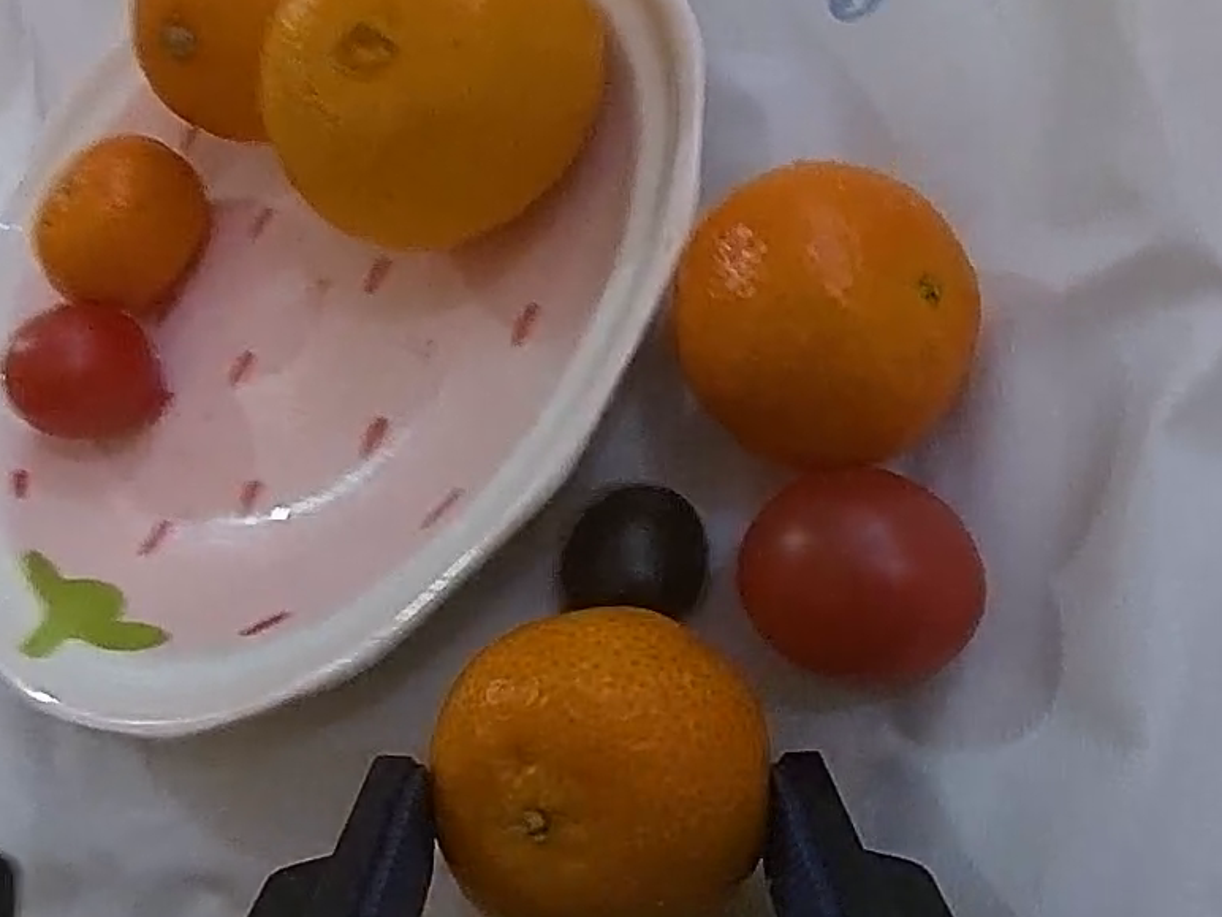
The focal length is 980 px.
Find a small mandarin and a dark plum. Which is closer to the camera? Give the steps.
Small mandarin: at (119, 222), depth ≈ 18.9 cm
Dark plum: at (633, 547), depth ≈ 14.0 cm
Depths: 14.0 < 18.9
Closer to the camera: dark plum
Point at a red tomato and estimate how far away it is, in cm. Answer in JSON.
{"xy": [84, 372], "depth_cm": 18.9}
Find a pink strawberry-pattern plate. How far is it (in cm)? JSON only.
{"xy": [638, 148], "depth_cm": 14.9}
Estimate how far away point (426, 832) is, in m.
0.11
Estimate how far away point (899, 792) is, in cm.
12.5
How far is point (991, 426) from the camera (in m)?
0.13
